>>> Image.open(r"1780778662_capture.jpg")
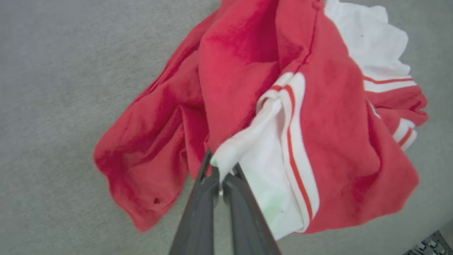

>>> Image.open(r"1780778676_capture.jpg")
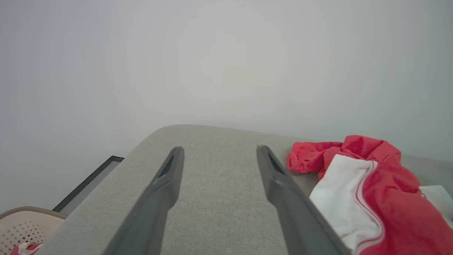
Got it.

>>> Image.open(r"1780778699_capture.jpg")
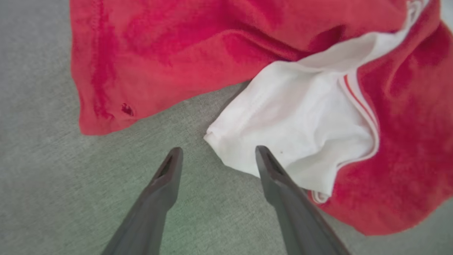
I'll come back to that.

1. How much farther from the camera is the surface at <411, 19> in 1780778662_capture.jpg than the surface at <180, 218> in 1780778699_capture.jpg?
13.1 centimeters
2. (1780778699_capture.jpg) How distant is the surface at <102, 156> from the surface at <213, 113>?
9.4 centimeters
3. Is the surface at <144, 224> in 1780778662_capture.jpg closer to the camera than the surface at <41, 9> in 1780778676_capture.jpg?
yes
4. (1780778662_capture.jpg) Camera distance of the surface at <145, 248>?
18.4 centimeters
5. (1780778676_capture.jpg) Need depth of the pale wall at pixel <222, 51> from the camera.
50.6 centimeters
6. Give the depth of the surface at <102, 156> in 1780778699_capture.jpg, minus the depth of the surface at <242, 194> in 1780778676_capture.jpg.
-14.4 centimeters
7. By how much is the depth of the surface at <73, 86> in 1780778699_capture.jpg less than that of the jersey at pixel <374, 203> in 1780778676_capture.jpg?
7.4 centimeters
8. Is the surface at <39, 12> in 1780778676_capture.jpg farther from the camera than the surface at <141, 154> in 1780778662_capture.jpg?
yes
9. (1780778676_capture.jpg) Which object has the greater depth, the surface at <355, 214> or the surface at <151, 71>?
the surface at <151, 71>
